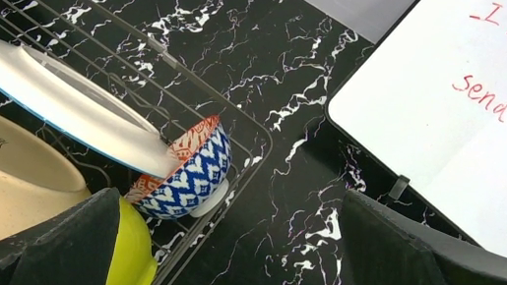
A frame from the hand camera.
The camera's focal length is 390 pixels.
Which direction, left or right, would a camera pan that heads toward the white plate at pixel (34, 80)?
Left
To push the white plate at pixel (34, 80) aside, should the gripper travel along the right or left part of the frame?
Left
